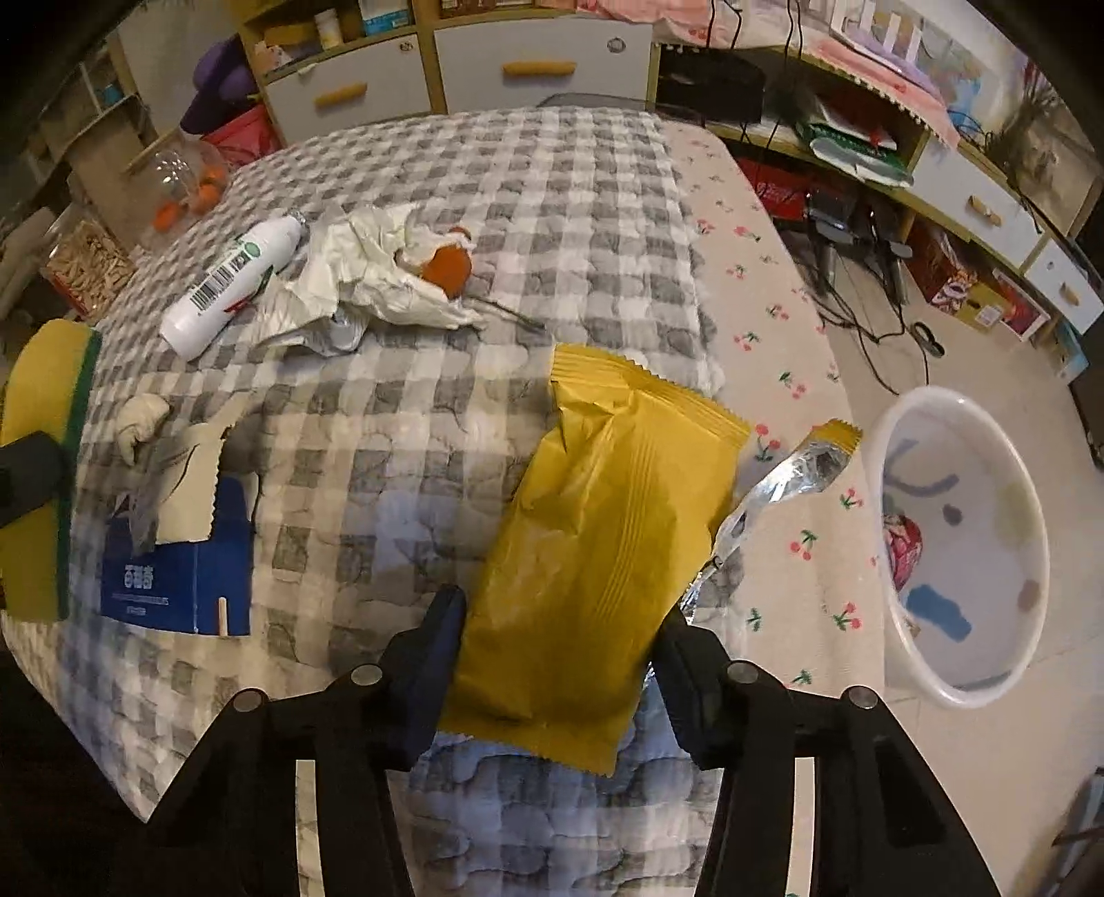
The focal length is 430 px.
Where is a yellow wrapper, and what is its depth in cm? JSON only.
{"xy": [622, 496], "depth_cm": 10.7}
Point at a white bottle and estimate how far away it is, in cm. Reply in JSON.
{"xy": [262, 250], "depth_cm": 17.9}
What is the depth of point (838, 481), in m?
0.146
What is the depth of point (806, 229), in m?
0.571
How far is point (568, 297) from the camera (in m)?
0.179
